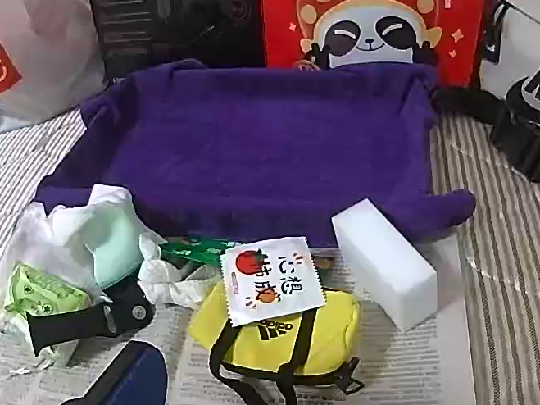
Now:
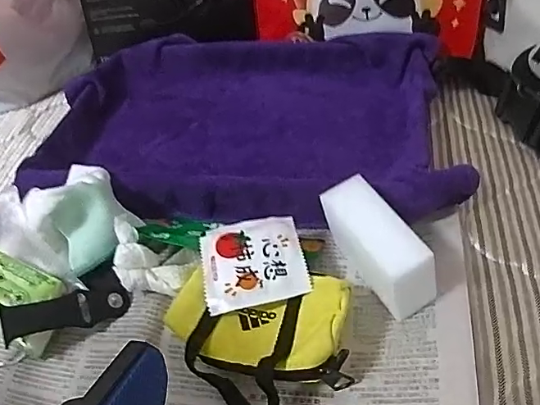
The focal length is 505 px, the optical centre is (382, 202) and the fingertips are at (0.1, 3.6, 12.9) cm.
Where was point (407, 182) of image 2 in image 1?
[410, 206]
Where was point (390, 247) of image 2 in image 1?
[395, 265]
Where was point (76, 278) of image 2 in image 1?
[101, 291]
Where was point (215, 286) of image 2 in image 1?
[237, 299]
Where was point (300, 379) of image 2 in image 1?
[315, 384]
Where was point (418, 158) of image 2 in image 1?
[419, 183]
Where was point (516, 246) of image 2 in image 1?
[509, 264]
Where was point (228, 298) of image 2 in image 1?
[248, 310]
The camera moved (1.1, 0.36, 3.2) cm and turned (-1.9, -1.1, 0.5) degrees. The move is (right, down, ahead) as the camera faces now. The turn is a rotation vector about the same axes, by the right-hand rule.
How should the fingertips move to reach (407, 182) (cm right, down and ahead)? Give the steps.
Match in image 1: (410, 206)
Lens distortion: small
With the camera's turn undone = (410, 206) rotated by (1.9, 1.1, -0.5) degrees = (420, 189)
Shift in x = 420 - 407 = 13 px
Pixels from centre = 420 - 382 = 38 px
Depth = (focal length · move right - pixels from centre · move ahead) / shift = (505 · 1.1 - 38 · 3.2) / 13 = (555.5 - 121.6) / 13 = 433.9 / 13 = 33.4 cm
Right of the camera = (x - centre x) · depth / focal length = (407 - 382) · 33.4 / 505 = 1.7 cm
Down from the camera = (y - centre y) · depth / focal length = (182 - 202) · 33.4 / 505 = -1.3 cm
Offset = (right, down, depth) - fingertips = (1.7, -1.3, 33.4) - (0.1, 3.6, 12.9) = (1.6, -4.9, 20.5) cm
Is that point where the fingertips would close? no
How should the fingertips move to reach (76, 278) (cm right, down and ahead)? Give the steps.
Match in image 1: (101, 291)
Lens distortion: too large to triangulate
Depth ≈ 29.5 cm
Right of the camera ≈ -20.8 cm
Down from the camera ≈ 5.1 cm
Offset = (right, down, depth) - fingertips = (-20.8, 5.1, 29.5) - (0.1, 3.6, 12.9) = (-20.9, 1.5, 16.6) cm
Is that point where the fingertips would close? no
